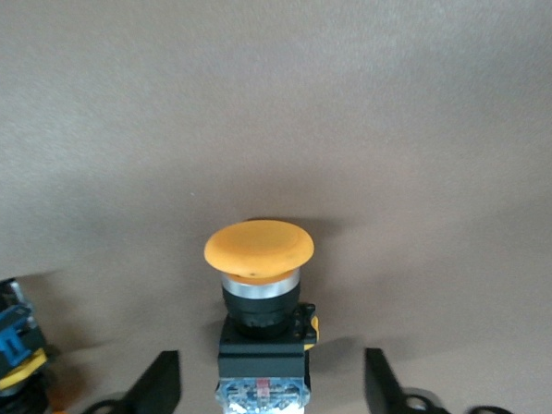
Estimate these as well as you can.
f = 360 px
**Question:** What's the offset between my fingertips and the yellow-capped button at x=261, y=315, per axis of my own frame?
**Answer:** Left 0.2 centimetres, up 3.4 centimetres, back 3.5 centimetres

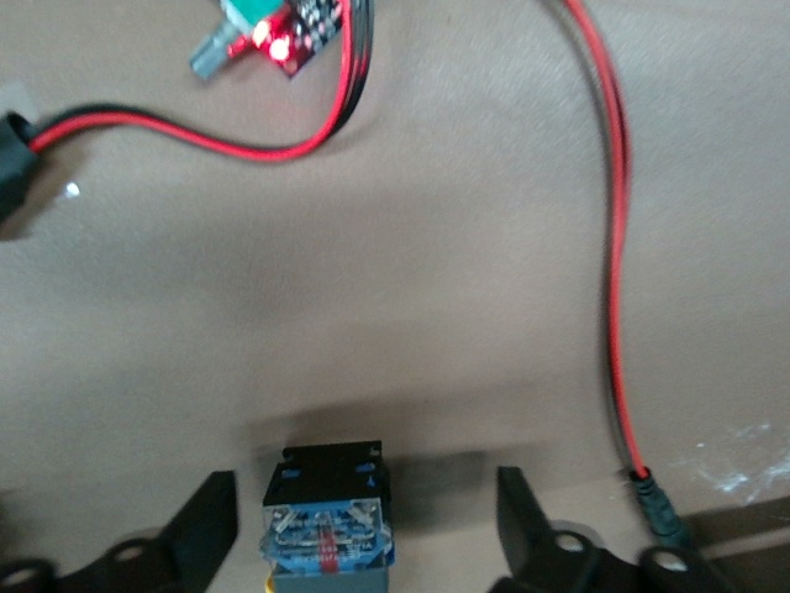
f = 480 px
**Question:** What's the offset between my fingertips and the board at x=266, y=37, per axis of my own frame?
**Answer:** Left 2.1 centimetres, up 12.9 centimetres, back 4.1 centimetres

